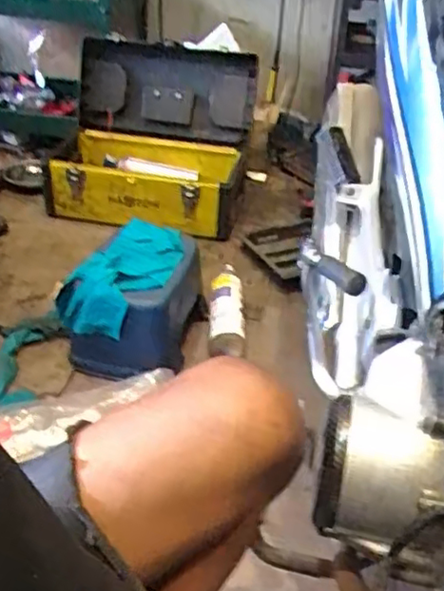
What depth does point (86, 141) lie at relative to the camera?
5.994 feet

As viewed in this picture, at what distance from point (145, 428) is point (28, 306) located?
93.7cm

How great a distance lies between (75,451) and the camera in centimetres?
45.6

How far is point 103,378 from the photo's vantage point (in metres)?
1.149

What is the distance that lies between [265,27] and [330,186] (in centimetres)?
139.1

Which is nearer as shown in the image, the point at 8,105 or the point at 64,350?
the point at 64,350

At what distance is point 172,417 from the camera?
45.7 cm

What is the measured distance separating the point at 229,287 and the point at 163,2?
4.416 feet

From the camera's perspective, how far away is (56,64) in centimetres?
248.9

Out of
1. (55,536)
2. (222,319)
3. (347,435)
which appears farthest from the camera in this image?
(222,319)

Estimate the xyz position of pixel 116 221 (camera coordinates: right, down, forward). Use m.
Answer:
(-0.266, -0.184, 1.648)

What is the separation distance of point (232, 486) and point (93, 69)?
1534 millimetres

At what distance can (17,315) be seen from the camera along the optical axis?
1.327 meters

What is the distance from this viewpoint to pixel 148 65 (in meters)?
1.777

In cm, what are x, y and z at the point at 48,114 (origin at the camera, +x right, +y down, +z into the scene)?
(-54.2, -56.2, 206.1)

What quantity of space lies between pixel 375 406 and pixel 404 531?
110 mm

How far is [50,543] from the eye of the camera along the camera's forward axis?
1.065 ft

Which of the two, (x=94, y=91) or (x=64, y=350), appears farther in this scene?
(x=94, y=91)

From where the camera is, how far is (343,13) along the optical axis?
1.688 m

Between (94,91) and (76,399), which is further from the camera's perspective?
(94,91)

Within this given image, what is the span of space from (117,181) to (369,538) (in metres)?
1.227

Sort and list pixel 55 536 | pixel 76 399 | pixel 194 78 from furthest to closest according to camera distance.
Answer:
pixel 194 78 > pixel 76 399 > pixel 55 536

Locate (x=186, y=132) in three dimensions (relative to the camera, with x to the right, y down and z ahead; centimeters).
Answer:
(-9.5, -43.7, 177.5)
